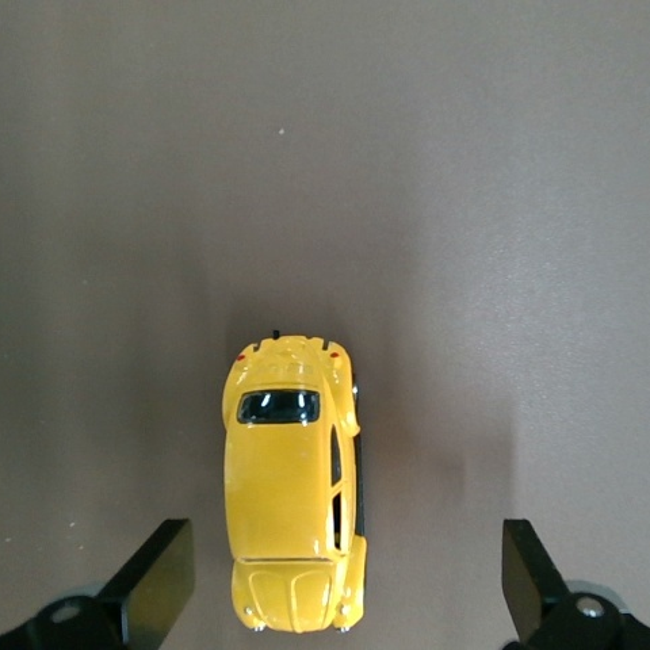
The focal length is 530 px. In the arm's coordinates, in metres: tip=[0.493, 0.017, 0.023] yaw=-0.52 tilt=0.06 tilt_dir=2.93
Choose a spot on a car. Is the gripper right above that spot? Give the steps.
Car: pixel (291, 478)
Where the gripper would land: (352, 514)
Gap right in the picture ~ -0.016 m
Gap up in the picture ~ 0.017 m
Picture right, in the arm's axes = (cos(yaw), sin(yaw)) = (cos(-0.52), sin(-0.52)) = (0.868, -0.497)
Picture up, in the arm's axes = (-sin(yaw), cos(yaw)) = (0.497, 0.868)
Move = gap right * picture right + gap up * picture up = -0.016 * (0.868, -0.497) + 0.017 * (0.497, 0.868) = (-0.005, 0.023) m
New position = tip + move = (0.493, 0.017) + (-0.005, 0.023) = (0.488, 0.040) m
Distance to move = sqrt((-0.005)**2 + 0.023**2) = 0.024 m
Lined up (within 0.02 m)? 0.024 >= 0.02, so no
